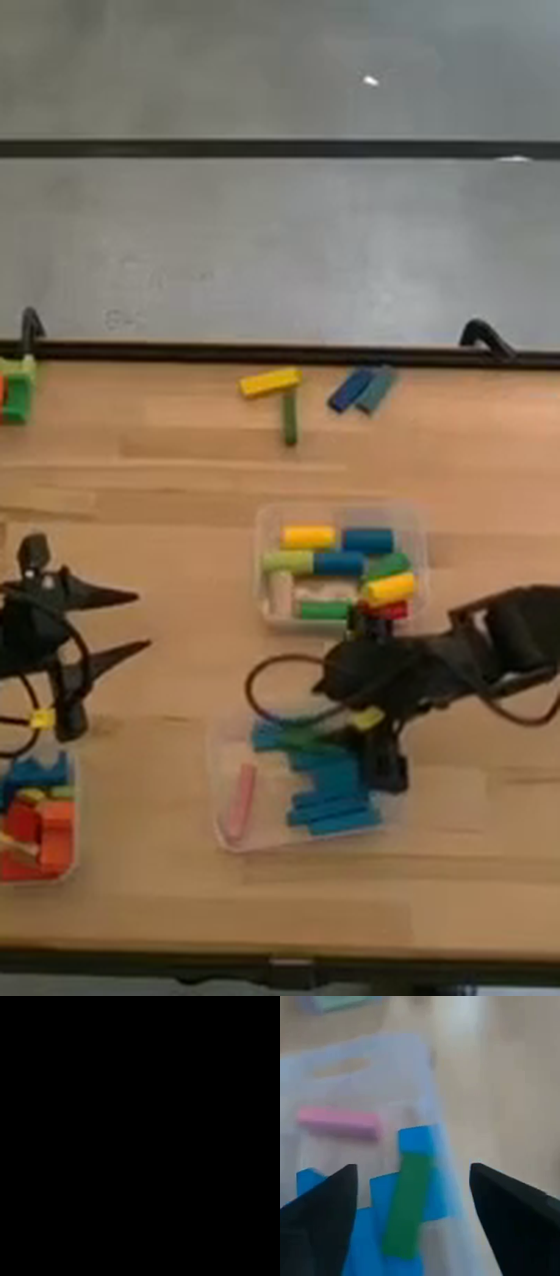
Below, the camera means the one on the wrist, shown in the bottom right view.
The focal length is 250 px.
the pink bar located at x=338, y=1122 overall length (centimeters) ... 7.4
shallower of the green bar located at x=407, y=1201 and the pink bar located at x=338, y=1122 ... green bar
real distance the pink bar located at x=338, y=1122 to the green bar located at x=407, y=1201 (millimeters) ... 91
